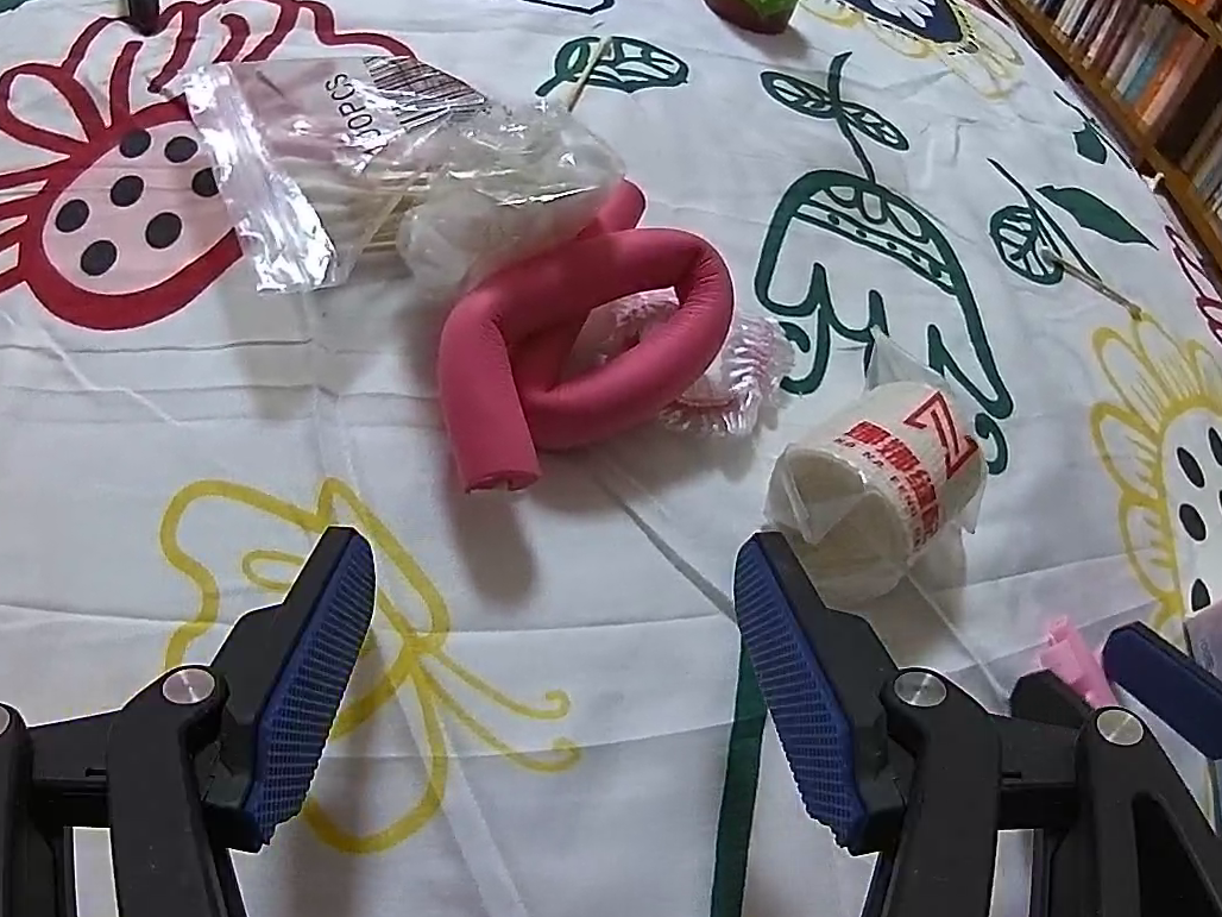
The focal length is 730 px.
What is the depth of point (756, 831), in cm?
11.7
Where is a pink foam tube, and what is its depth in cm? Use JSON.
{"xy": [498, 422], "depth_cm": 13.7}
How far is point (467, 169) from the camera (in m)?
0.148
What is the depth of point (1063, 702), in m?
0.125
